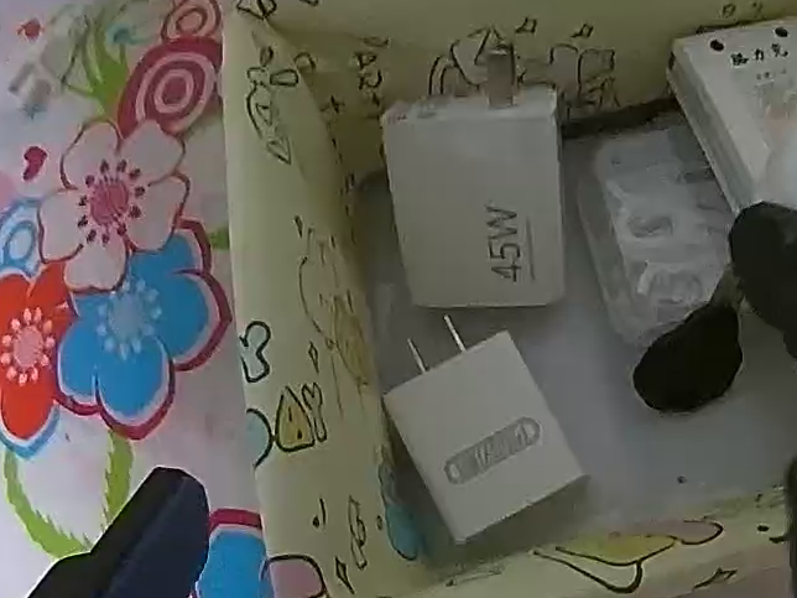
How wide is the small white charger seen at 488,443 where the fingers would close on it, in m? Roughly is fine. Digits only.
Answer: 0.04
How much jaw opening does the black key seen at 686,369 require, in m? Roughly is fine. Digits only.
Answer: 0.04
Depth reading at the long white labelled pack seen at 748,97, in m? Roughly is fine. Digits only.
Answer: 0.20
Give an estimate of the distance between the black key seen at 686,369 and the small white charger seen at 488,443. (in m) Roughly is fine. Digits only.
Answer: 0.06
Using depth, how far is the long white labelled pack seen at 748,97 from the box seen at 302,295, in m? Roughly is fine. Digits only.
Answer: 0.13
Which is farther away in this picture, the black key seen at 686,369 or the box seen at 302,295?
Answer: black key
